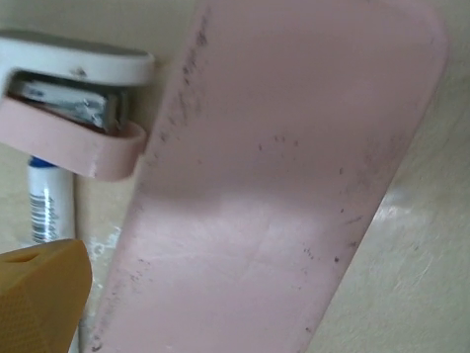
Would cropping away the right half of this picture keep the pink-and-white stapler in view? Yes
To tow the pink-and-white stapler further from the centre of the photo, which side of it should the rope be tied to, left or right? Left
